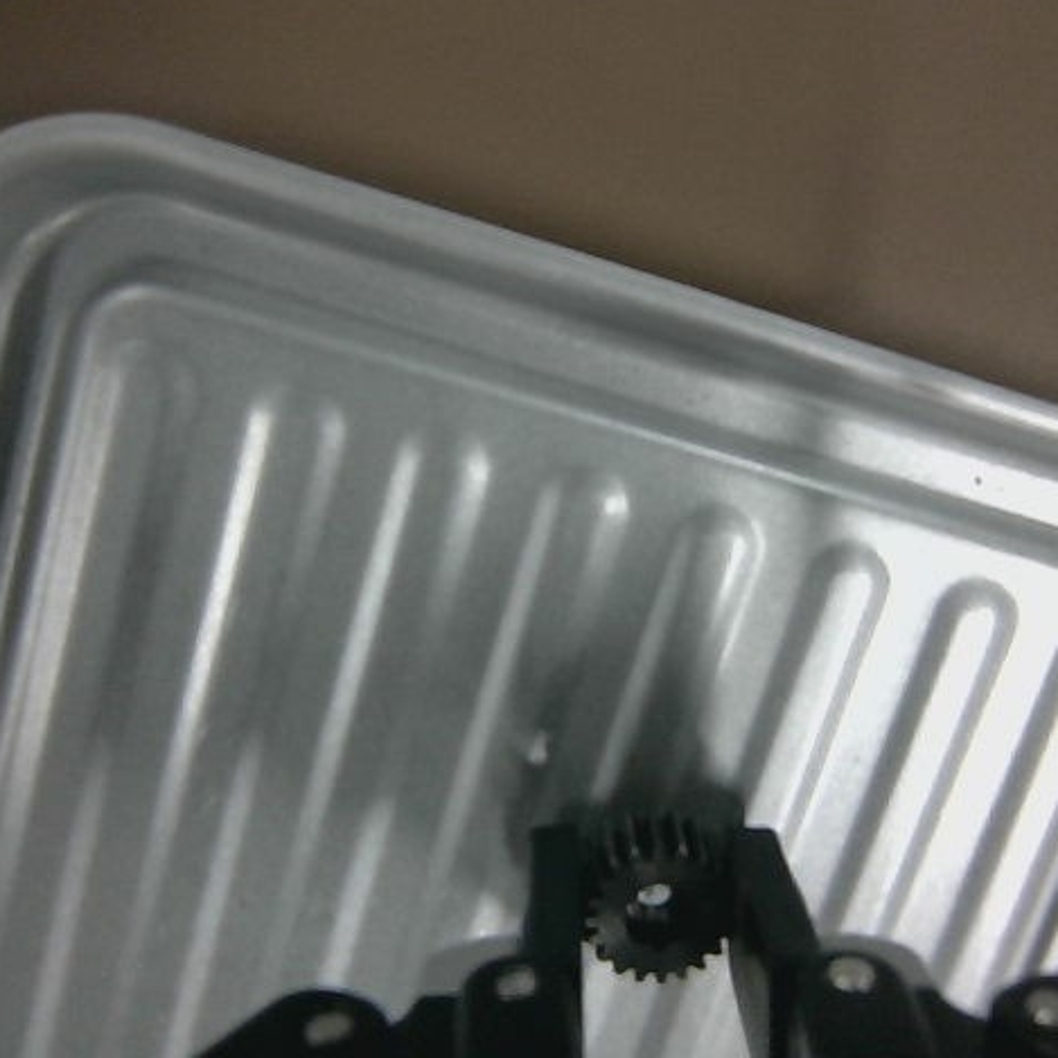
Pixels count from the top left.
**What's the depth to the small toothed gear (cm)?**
14.1 centimetres

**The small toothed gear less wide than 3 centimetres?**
Yes

